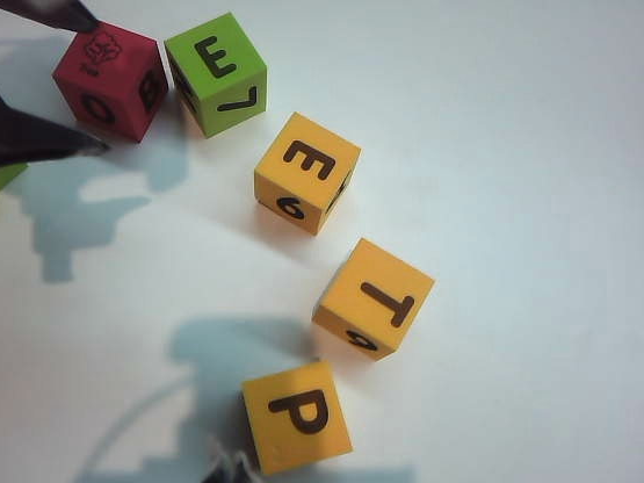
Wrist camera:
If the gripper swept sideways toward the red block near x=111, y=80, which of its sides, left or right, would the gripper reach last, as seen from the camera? left
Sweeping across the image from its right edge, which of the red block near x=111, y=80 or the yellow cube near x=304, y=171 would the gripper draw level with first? the yellow cube
